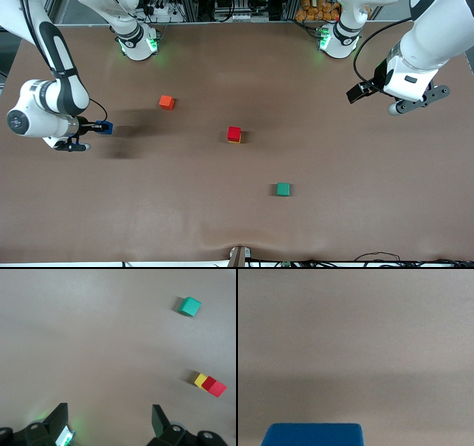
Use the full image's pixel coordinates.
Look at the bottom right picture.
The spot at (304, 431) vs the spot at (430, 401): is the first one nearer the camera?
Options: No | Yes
Yes
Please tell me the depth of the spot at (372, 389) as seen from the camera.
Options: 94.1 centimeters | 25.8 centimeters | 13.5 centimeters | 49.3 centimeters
25.8 centimeters
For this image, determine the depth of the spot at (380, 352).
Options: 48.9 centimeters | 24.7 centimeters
24.7 centimeters
